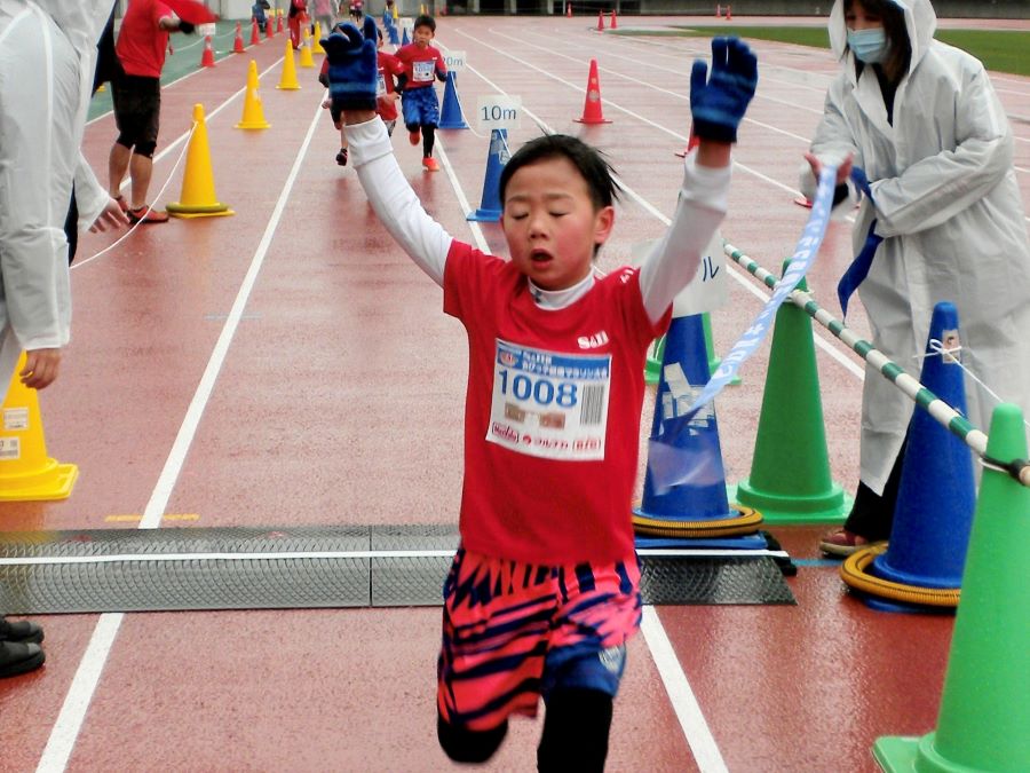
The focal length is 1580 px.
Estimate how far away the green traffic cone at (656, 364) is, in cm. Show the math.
Edges: (659, 338), (652, 385)
Actual size: about 29.0 cm
Size in pixels = sqrt((659 - 652)^2 + (385 - 338)^2) = 48 px
Depth = focal length * actual size / size in pixels = 1580 * 29.0 / 48 = 954.6 cm
